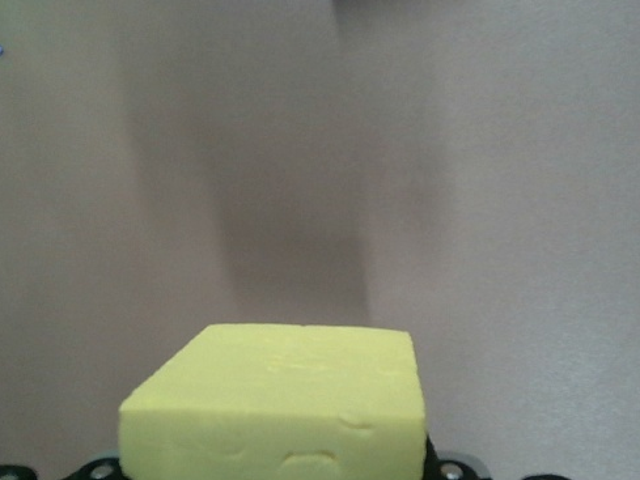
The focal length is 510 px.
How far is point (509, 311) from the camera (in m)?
0.223
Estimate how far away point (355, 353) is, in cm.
13.1
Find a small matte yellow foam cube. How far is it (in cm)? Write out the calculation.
Location: (276, 437)
Edges: (119, 439), (424, 439)
Apparent size = 424 - 119 = 305 px
Real size ≈ 6.1 cm
Distance = focal length * real size / apparent size = 510 * 6.1 / 305 = 10.2 cm
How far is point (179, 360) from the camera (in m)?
0.124
